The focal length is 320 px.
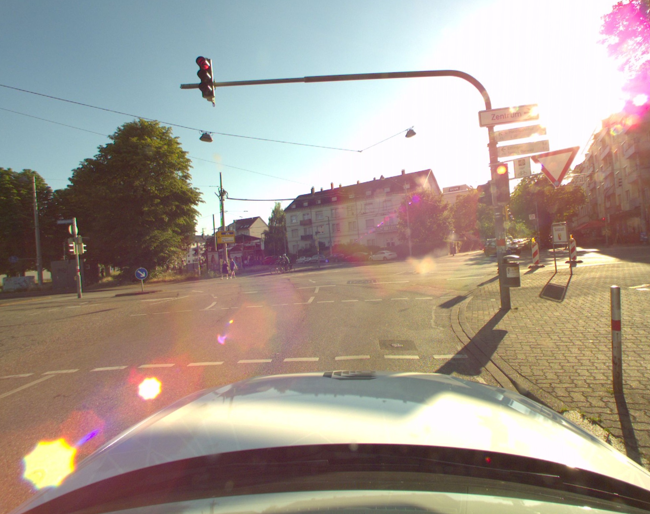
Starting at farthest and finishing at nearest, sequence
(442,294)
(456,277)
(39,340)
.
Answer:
1. (456,277)
2. (442,294)
3. (39,340)

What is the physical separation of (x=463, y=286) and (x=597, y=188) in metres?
61.3

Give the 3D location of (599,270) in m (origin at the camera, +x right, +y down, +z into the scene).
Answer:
(9.70, 0.48, 10.78)

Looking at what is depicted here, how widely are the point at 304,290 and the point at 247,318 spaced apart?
4.49m

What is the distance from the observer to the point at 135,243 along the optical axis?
3060cm

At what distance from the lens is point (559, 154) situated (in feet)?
19.7

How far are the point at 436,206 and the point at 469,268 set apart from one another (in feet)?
106

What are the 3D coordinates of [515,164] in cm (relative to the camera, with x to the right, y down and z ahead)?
(405, -193, 652)

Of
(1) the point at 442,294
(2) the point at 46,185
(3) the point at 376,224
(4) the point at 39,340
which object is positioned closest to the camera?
(4) the point at 39,340

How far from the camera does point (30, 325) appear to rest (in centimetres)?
1037

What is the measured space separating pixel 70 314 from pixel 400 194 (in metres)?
60.8

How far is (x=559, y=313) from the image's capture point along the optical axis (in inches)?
230

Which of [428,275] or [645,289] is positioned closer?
[645,289]

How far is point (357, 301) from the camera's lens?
8.99 metres

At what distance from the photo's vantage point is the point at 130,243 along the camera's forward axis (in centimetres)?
3108

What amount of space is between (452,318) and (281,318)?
3805 millimetres

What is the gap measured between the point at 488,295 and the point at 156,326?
8.34 metres

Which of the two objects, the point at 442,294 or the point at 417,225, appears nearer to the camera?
the point at 442,294

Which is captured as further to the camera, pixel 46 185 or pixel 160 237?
pixel 46 185

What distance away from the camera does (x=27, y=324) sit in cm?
1057

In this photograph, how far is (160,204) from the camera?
101ft

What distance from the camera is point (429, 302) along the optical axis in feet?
27.3

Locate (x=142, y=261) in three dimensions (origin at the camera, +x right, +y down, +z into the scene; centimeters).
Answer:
(-1744, 36, 3226)
